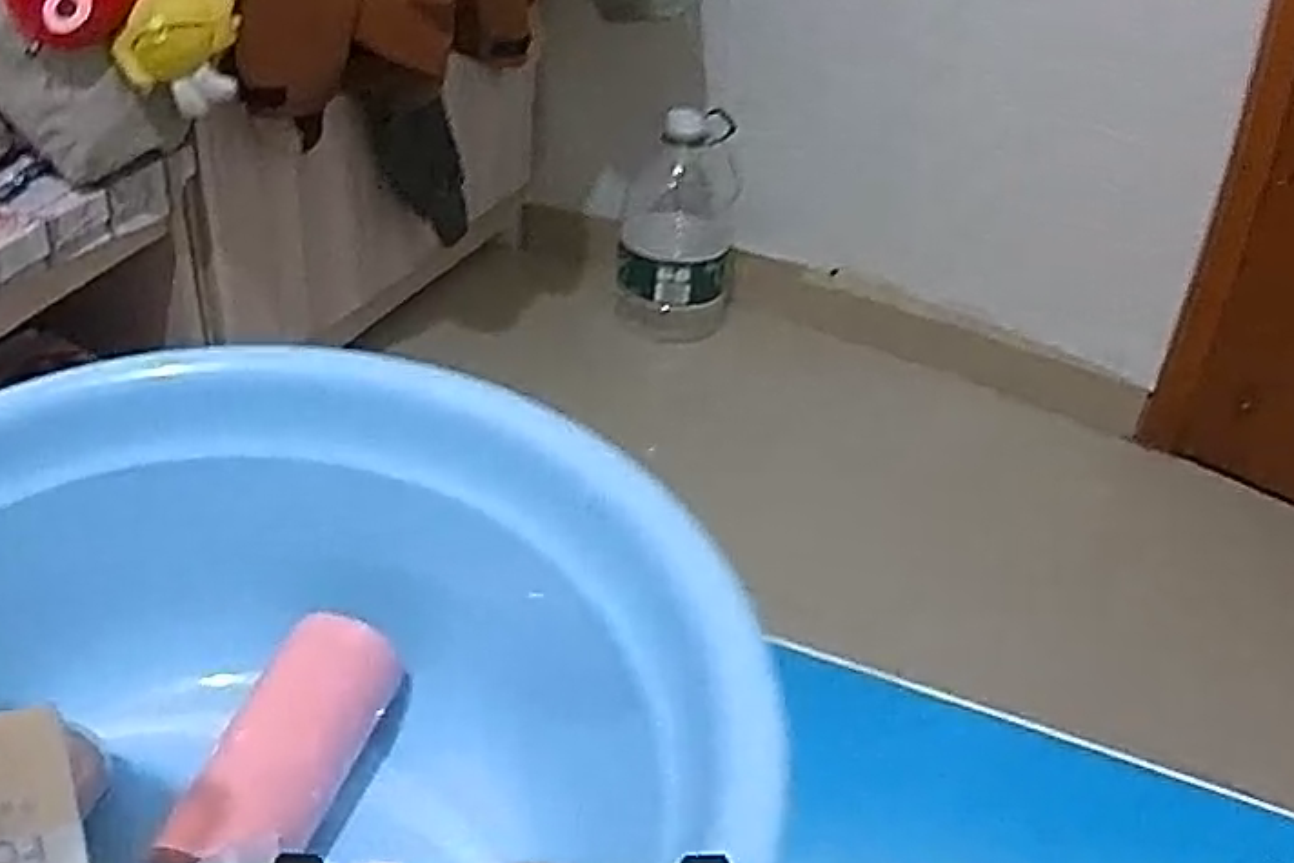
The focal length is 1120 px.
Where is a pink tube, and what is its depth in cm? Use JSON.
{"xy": [326, 687], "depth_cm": 29.9}
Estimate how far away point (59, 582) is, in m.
0.308
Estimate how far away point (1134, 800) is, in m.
0.308
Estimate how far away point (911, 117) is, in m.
1.312
